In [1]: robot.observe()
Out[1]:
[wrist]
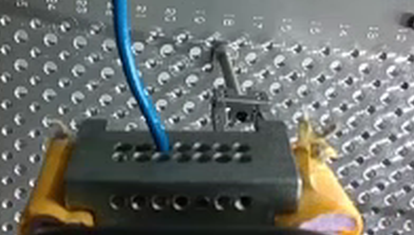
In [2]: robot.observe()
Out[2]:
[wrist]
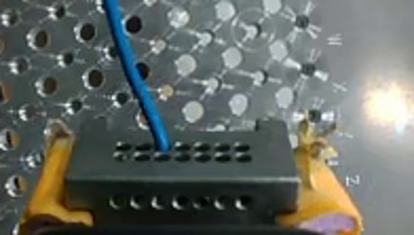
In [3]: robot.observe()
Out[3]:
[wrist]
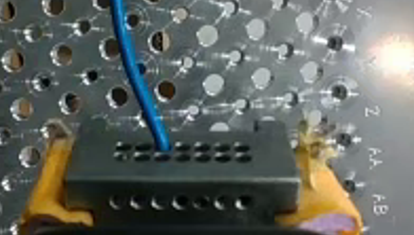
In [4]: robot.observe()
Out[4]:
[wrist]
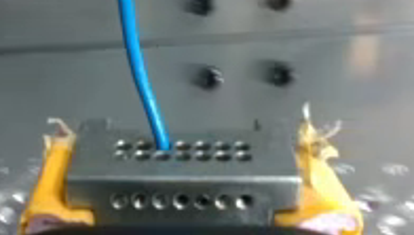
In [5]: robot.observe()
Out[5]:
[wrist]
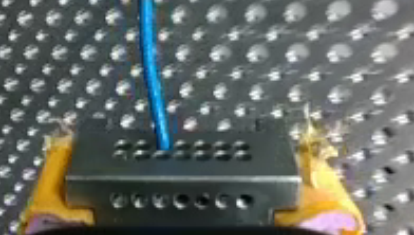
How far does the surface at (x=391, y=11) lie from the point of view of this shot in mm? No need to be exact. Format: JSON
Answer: {"result_mm": 289}
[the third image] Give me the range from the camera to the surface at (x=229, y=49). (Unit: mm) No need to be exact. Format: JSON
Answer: {"result_mm": 276}
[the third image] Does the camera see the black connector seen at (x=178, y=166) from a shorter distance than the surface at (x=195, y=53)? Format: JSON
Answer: {"result": true}
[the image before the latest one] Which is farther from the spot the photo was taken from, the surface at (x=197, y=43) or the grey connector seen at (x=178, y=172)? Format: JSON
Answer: {"result": "surface at (x=197, y=43)"}
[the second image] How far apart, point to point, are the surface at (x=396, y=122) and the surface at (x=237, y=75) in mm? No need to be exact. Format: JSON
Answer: {"result_mm": 75}
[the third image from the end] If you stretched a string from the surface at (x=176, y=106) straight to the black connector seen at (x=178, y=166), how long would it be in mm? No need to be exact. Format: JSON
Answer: {"result_mm": 163}
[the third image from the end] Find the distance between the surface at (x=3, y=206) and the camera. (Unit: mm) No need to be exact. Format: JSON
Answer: {"result_mm": 282}
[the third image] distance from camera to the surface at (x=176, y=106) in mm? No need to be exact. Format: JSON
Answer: {"result_mm": 279}
